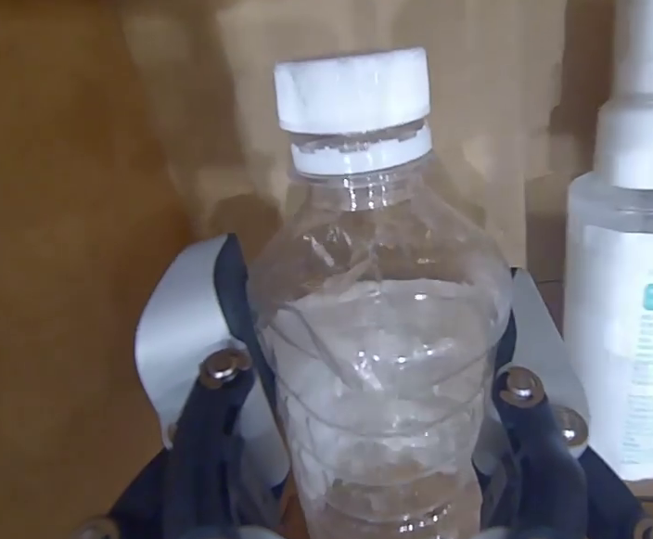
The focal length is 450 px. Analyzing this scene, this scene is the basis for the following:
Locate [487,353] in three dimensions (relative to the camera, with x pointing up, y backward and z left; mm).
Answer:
(-19, -97, -36)

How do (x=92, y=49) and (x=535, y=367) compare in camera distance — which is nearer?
(x=535, y=367)

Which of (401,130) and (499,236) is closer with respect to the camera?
(401,130)

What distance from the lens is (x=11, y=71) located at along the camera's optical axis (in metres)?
0.110

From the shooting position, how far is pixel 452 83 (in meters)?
0.127

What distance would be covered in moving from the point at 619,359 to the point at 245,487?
0.326 ft

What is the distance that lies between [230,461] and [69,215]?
0.269ft

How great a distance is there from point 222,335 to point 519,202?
0.099 metres

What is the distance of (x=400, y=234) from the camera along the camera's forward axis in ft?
0.309

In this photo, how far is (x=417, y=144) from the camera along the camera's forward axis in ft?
0.310

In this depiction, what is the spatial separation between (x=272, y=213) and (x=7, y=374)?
0.086 m

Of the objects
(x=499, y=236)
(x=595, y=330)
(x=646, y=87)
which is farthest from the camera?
(x=499, y=236)

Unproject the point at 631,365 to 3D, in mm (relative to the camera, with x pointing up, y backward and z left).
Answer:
(-26, -109, -82)

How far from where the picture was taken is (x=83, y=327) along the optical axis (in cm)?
12.5

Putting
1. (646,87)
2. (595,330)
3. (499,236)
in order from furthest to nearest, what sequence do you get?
(499,236) → (595,330) → (646,87)

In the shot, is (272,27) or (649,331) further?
(272,27)

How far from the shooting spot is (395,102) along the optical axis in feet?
0.291

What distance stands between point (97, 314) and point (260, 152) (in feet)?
0.225

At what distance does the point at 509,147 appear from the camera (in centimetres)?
13.1

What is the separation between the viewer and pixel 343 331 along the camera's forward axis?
8.9 centimetres

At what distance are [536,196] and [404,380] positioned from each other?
0.082 m

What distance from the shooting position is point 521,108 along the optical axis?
12.5 centimetres

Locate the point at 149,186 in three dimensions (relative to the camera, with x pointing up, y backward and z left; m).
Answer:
(0.027, -0.152, 0.058)
